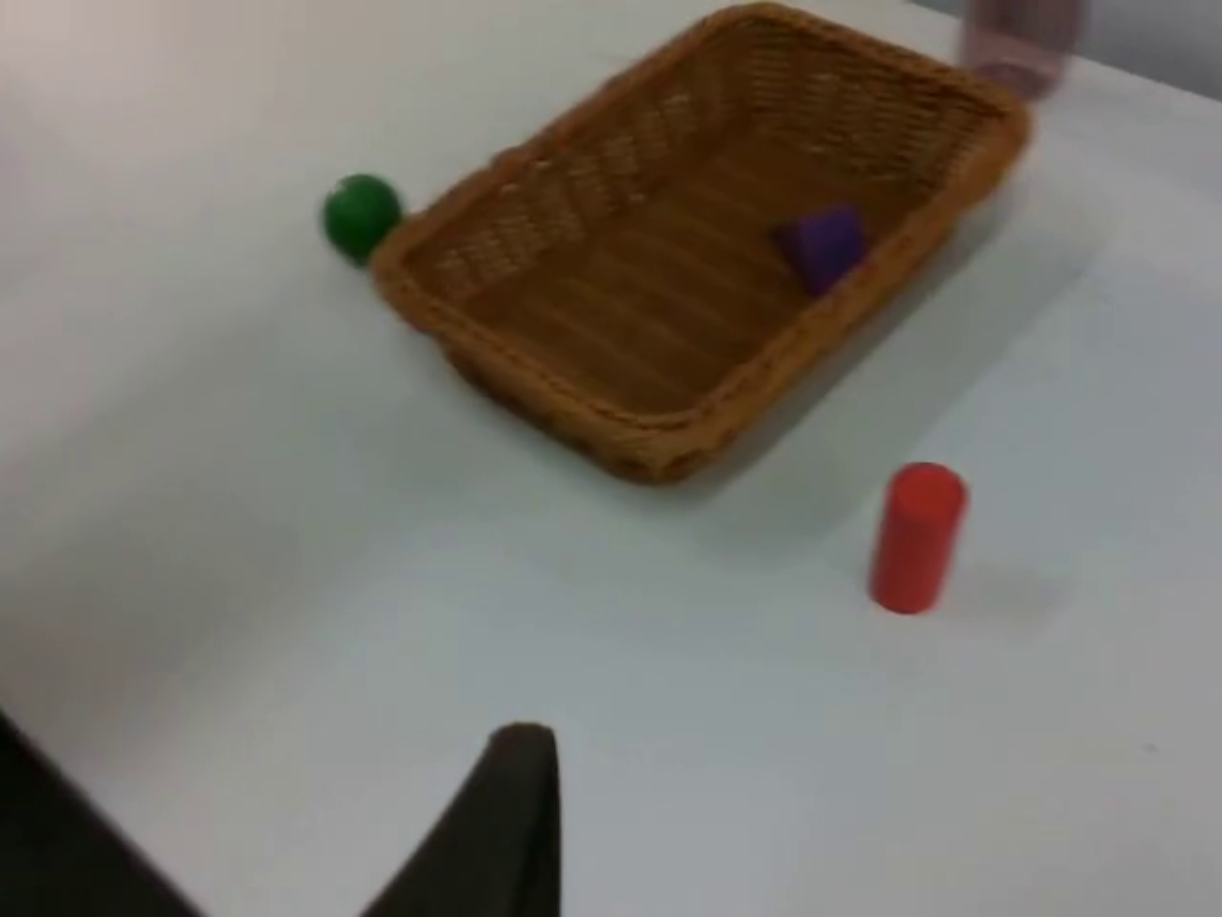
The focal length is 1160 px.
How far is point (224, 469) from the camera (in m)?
0.521
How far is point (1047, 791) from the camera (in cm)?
40.9
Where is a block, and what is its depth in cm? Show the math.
Position in the image: (825, 241)
Endpoints: (793, 265), (861, 224)
Apparent size = √((861 - 793)² + (265 - 224)²) = 79 px
Actual size ≈ 3.7 cm
Distance from the camera = focal length · actual size / apparent size = 1160 · 3.7 / 79 = 54.3 cm
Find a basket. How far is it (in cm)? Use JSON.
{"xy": [821, 335], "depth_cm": 48.3}
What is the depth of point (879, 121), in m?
0.614
